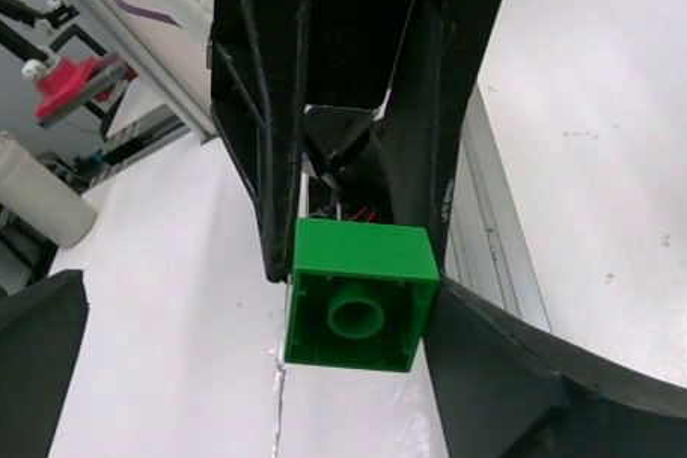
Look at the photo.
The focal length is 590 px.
**What's the distance from the claw tips to the green lego?
[1] 3.3 cm
[2] 10.5 cm
[3] 4.9 cm
[4] 7.2 cm**
1

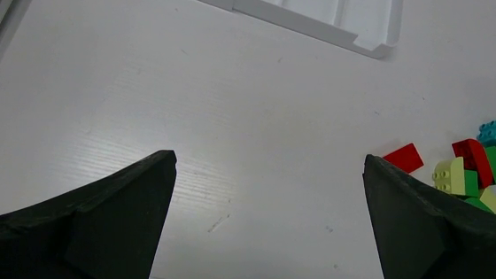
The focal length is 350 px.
**What's the distance from the claw tips to the yellow-green lego at (447, 176)?
[1] 34.4 cm
[2] 68.3 cm**
1

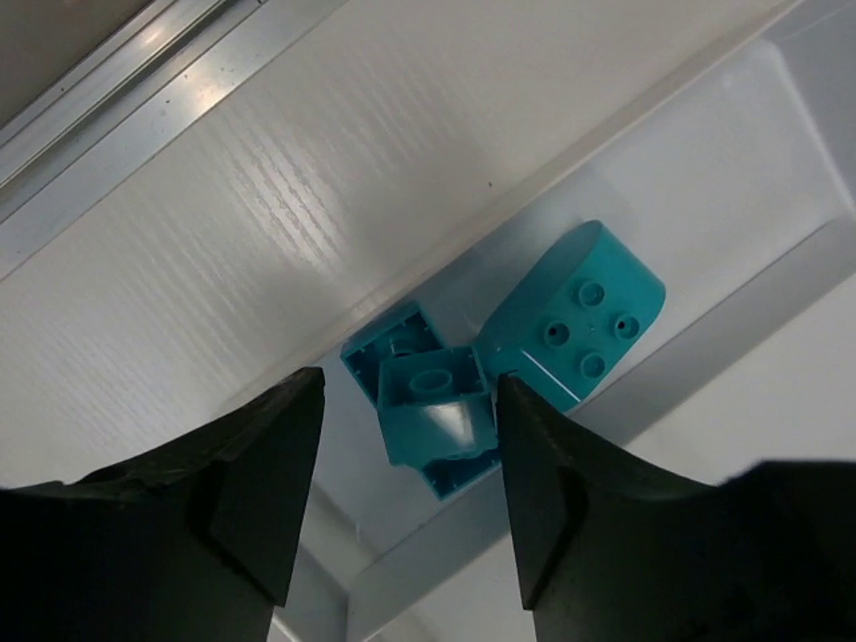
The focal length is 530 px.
**What's the distance from the claw tips to the teal-blue lego at (586, 301)?
[1] 6.2 cm
[2] 3.1 cm**
1

